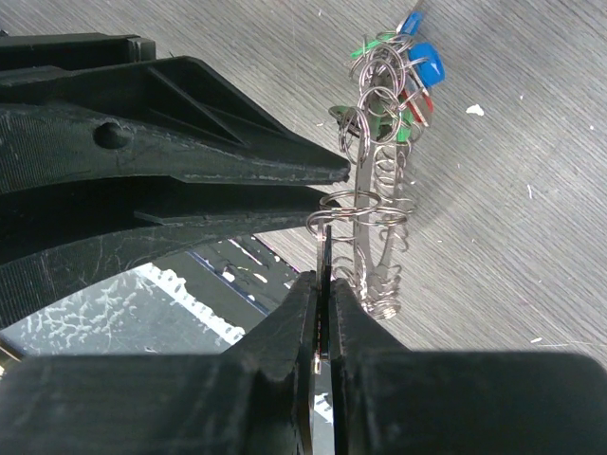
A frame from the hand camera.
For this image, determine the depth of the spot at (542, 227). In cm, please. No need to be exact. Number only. 27
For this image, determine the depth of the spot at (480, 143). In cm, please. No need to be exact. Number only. 26
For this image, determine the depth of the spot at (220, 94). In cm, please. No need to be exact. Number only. 17
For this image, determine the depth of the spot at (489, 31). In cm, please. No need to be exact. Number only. 23
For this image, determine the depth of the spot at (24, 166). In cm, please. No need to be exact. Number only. 11
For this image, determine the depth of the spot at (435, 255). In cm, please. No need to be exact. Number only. 30
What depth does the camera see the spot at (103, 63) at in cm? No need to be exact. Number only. 15
